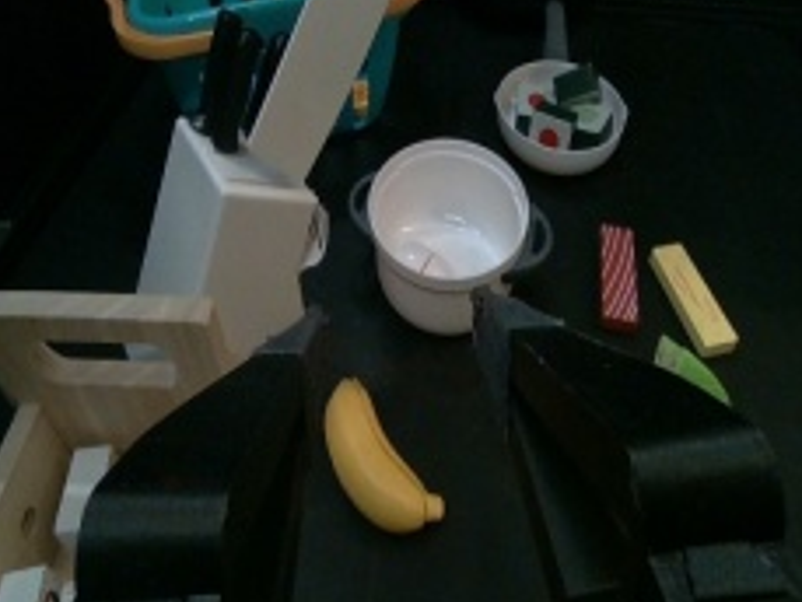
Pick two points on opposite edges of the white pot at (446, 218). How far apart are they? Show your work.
Real size ≈ 11.5 cm
Edge pixels: (378, 278), (521, 183)
Size in pixels = sqrt((521 - 378)^2 + (278 - 183)^2) = 172 px
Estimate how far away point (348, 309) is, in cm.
40.5
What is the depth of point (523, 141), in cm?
46.8
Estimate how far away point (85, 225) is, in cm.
46.4
